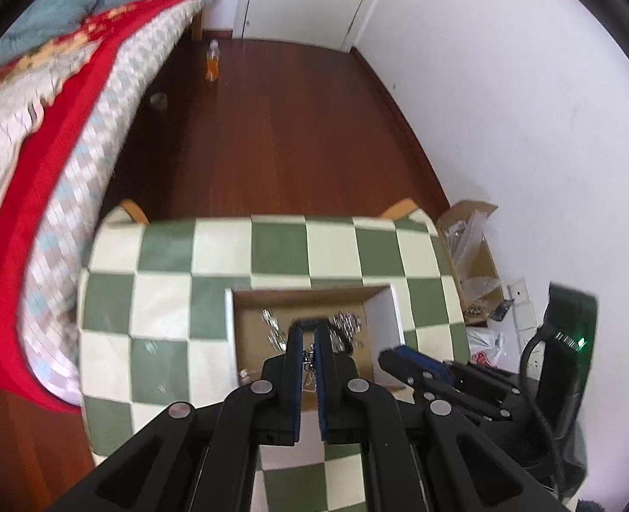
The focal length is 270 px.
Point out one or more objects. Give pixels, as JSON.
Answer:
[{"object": "thin silver chain", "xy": [309, 360]}]

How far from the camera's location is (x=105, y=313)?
24.3 cm

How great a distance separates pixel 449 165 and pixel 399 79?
679mm

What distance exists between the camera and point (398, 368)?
178 millimetres

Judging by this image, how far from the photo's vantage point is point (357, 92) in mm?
1407

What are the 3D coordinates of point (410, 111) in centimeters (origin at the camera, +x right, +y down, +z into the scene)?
(53.1, -79.5, 123.4)

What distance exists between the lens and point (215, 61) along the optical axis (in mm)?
1026

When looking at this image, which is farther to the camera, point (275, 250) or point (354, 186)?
point (354, 186)

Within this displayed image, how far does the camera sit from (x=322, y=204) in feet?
3.150

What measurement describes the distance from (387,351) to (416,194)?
1110 millimetres

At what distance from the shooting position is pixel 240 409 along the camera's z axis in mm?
63

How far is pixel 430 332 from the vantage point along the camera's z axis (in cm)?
36.2

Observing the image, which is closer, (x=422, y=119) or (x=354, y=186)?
(x=354, y=186)

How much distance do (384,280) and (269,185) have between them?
675 millimetres

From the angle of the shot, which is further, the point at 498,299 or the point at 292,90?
the point at 292,90

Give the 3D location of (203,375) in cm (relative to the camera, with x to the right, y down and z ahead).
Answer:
(-12.4, 13.3, 25.6)

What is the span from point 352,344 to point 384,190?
908 mm

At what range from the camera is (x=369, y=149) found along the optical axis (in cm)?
118.3
